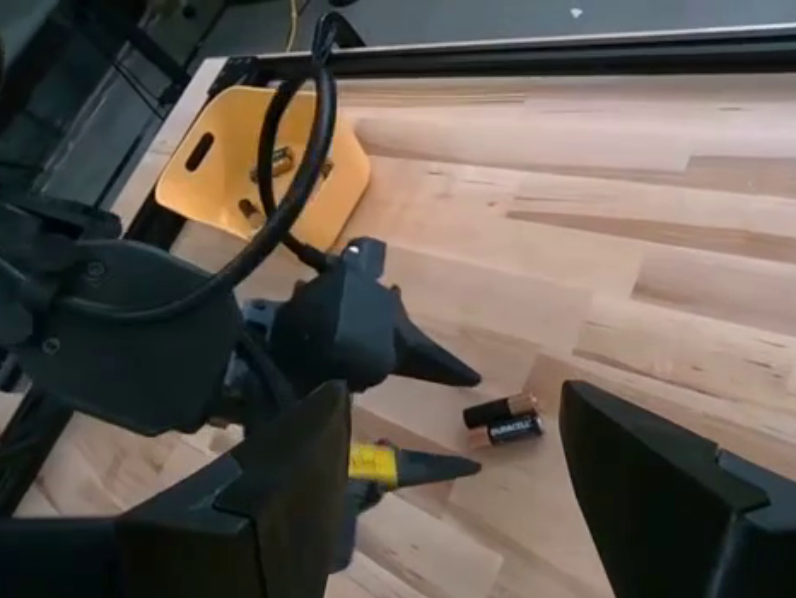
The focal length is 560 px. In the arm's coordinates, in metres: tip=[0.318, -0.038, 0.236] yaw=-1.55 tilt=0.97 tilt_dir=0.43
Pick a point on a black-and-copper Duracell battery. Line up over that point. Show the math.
Black-and-copper Duracell battery: pixel (521, 427)
Going straight down, the gripper lands at: (664, 533)
Gap right in the image ≈ -0.069 m
Gap up in the image ≈ 0.064 m
Image right, in the arm's axes = (cos(yaw), sin(yaw)) = (cos(-1.55), sin(-1.55)) = (0.021, -1.000)
Image up, in the arm's axes = (-sin(yaw), cos(yaw)) = (1.000, 0.021)
Move = gap right × image right + gap up × image up = -0.069 × (0.021, -1.000) + 0.064 × (1.000, 0.021) = (0.063, 0.070) m
Goal = tip + move = (0.318, -0.038) + (0.063, 0.070) = (0.381, 0.032) m
Distance to move = √(0.063² + 0.070²) = 0.094 m
Lined up before moving (within 0.02 m)? 0.094 ≥ 0.02, so no
